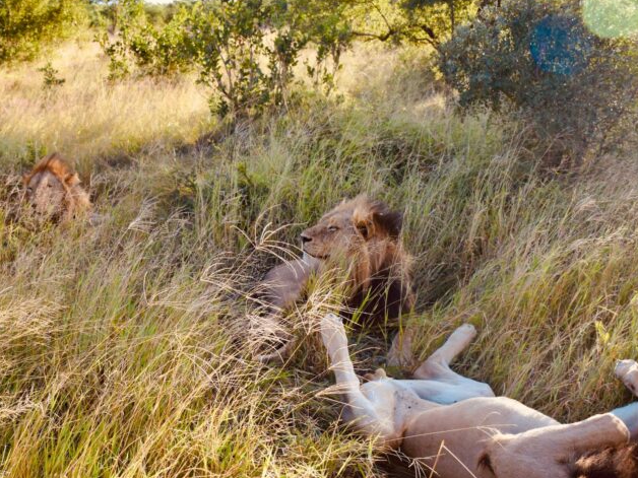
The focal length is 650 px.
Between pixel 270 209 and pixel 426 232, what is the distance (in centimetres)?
114

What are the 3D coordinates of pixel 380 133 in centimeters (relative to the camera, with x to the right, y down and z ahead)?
(57, -100, 626)

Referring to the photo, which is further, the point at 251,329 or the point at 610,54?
the point at 610,54

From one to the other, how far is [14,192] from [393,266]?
286cm

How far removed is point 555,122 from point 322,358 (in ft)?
12.8

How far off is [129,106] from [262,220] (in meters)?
3.94

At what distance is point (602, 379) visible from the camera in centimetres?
314

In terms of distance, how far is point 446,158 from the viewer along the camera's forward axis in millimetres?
6056

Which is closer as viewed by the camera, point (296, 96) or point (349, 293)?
point (349, 293)

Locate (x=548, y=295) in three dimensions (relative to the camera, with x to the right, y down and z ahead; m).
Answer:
(1.31, 0.33, 3.86)

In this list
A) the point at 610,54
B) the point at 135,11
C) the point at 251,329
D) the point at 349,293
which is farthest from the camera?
the point at 135,11

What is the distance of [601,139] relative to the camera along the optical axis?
629cm

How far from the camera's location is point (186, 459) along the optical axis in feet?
7.44

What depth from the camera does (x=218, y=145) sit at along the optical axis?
20.1 feet

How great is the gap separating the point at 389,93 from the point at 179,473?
7130 mm

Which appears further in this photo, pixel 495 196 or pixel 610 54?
pixel 610 54

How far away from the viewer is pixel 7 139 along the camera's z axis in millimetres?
6196

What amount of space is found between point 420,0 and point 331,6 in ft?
4.83

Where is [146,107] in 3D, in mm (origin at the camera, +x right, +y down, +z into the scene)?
(-2115, -1622, 7816)

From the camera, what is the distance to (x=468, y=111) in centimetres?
680

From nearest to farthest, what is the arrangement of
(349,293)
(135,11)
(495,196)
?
(349,293)
(495,196)
(135,11)

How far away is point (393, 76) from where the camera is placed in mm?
9946

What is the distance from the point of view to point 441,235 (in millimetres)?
4720
